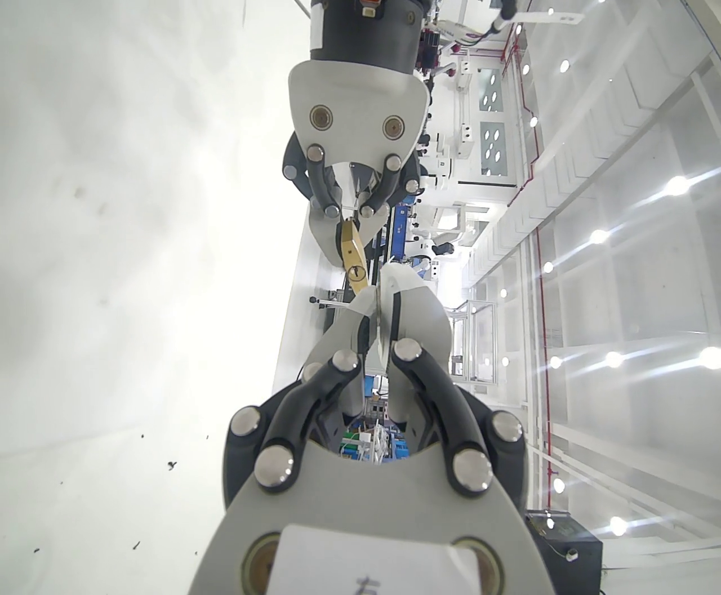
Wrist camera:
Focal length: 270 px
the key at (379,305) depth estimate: 11.5 cm
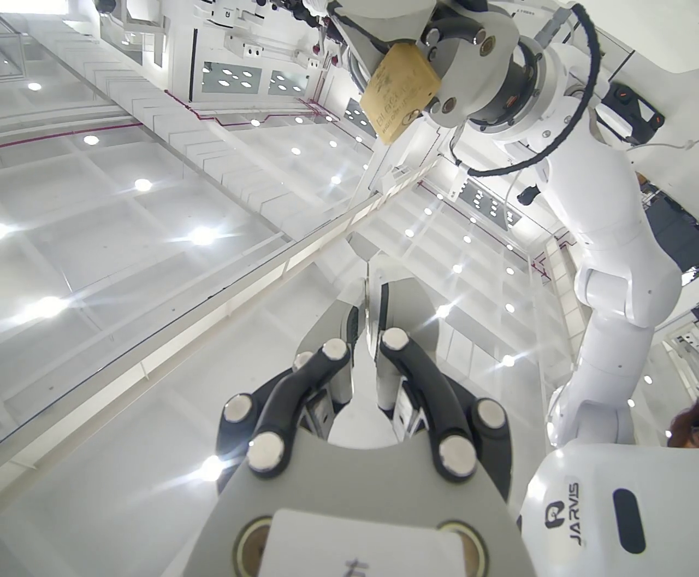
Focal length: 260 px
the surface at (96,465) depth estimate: 151.6 cm
